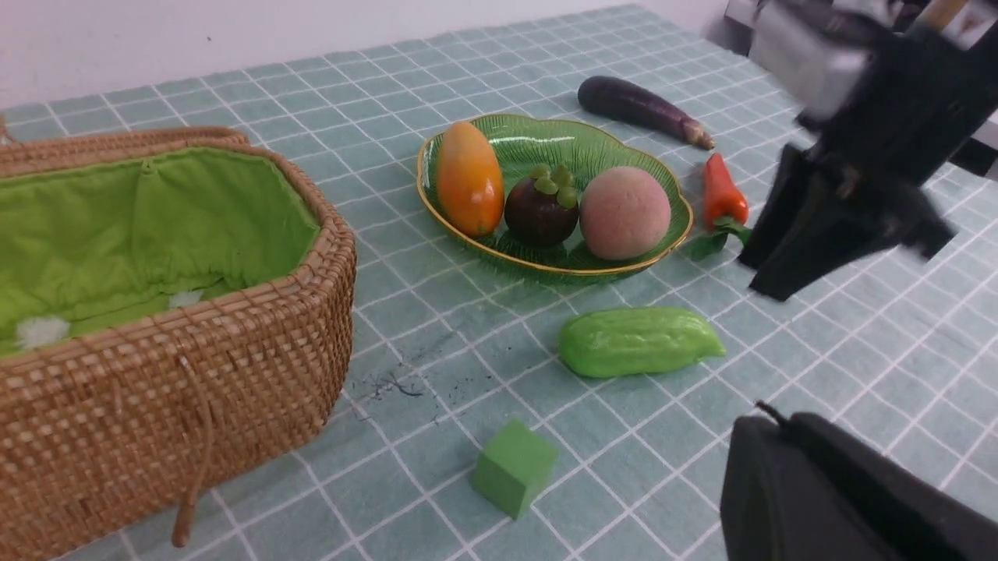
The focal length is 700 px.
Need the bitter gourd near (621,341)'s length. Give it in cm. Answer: It's 12.0 centimetres long.
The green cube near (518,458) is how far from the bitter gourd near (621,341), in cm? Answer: That's roughly 13.5 centimetres.
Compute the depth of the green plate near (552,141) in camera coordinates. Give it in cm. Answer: The green plate near (552,141) sits about 74.1 centimetres away.
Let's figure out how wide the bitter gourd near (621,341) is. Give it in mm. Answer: About 49 millimetres across.
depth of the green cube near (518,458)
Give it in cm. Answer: 41.7 centimetres, roughly.
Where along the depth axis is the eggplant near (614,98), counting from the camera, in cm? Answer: Somewhere near 84.7 centimetres.
